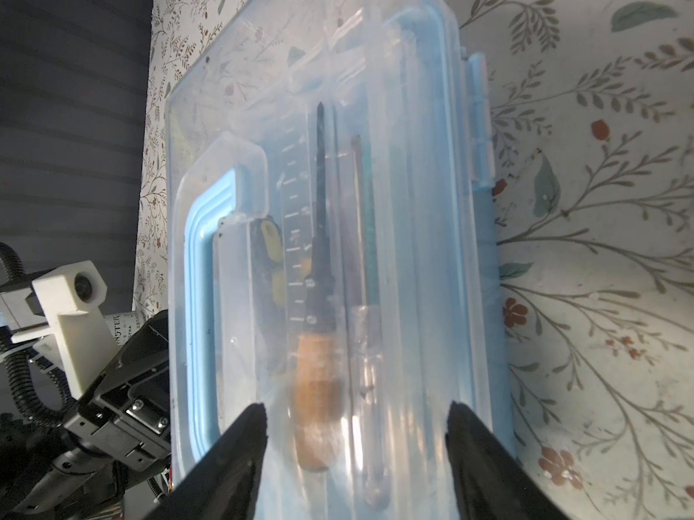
Would you say the point at (68, 365) sits under 0.47 m away from the camera?
1: No
2: Yes
2

Tell me which of the point at (75, 415) and the point at (94, 231) is more distant from the lens.
1: the point at (94, 231)
2: the point at (75, 415)
1

Which one is more in the foreground, the point at (77, 419) or the point at (656, 17)?
1: the point at (656, 17)
2: the point at (77, 419)
1

I want to know how far the point at (597, 247) is from the point at (585, 468).
1: 0.158 m
2: 0.103 m
2

How far off is the point at (585, 468) from whoever took this picture?
1: 0.061 m
2: 0.094 m
3: 0.142 m
3

Given 0.29 m, is the point at (597, 247) nearer the camera than that?
1: No
2: Yes
2

